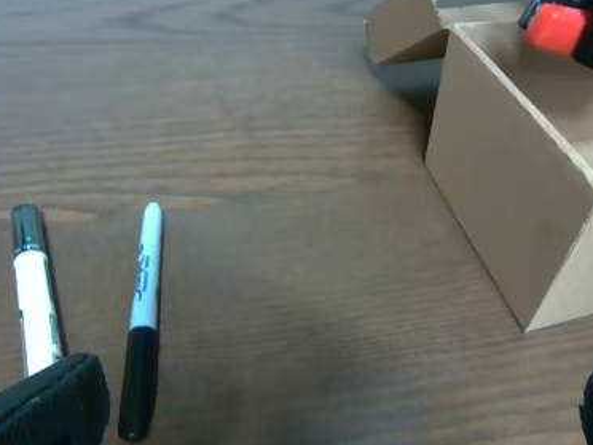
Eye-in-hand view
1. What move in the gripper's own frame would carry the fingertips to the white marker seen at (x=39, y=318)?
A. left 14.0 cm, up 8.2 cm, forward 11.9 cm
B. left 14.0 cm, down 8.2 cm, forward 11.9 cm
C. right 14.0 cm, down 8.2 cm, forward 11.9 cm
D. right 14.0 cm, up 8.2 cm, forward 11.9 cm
B
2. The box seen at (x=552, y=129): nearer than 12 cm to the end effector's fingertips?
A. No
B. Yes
A
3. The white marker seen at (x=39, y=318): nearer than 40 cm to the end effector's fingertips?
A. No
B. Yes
B
